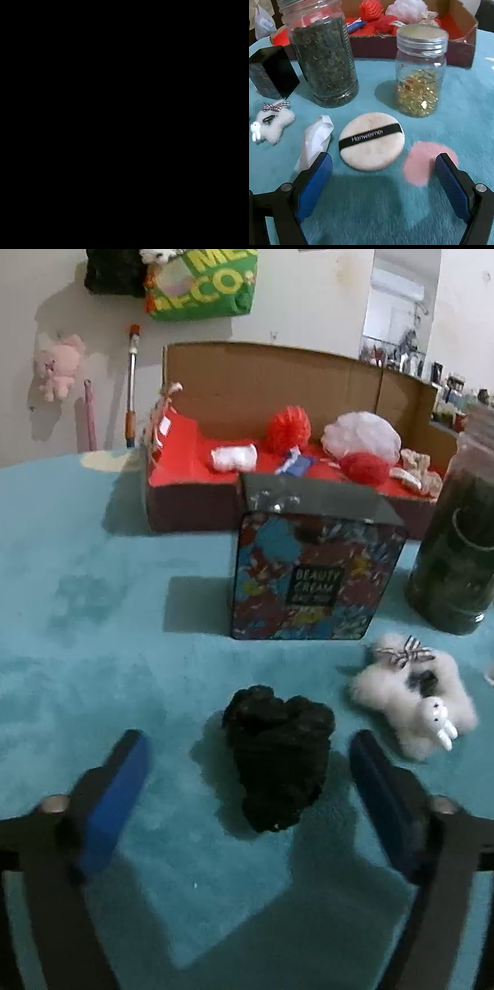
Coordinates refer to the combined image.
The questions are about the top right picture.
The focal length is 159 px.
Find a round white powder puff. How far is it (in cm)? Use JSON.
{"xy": [371, 143], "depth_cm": 12.1}
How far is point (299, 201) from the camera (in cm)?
6.0
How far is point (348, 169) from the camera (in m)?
0.120
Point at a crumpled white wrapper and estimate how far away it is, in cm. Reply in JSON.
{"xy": [317, 139], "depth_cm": 11.1}
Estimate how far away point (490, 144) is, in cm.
12.0
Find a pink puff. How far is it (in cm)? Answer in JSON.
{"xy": [422, 165], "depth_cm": 11.7}
